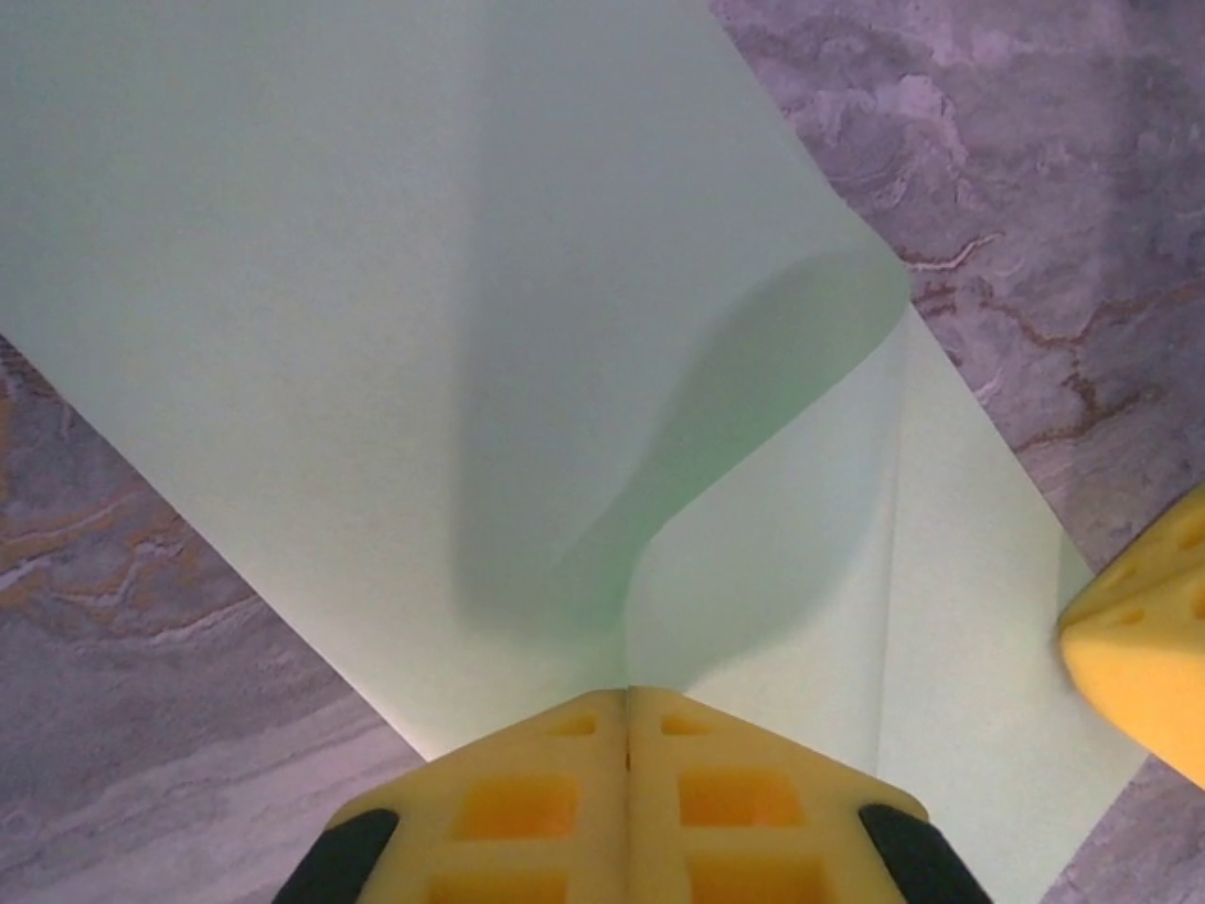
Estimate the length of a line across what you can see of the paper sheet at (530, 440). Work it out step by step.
True size ~ 9.9 cm
Endpoints: (318, 651), (813, 160)
Size in the image = sqrt((813 - 318)**2 + (651 - 160)**2) = 697 px
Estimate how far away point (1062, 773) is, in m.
0.127
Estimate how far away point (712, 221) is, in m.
0.108
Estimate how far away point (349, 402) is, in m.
0.093
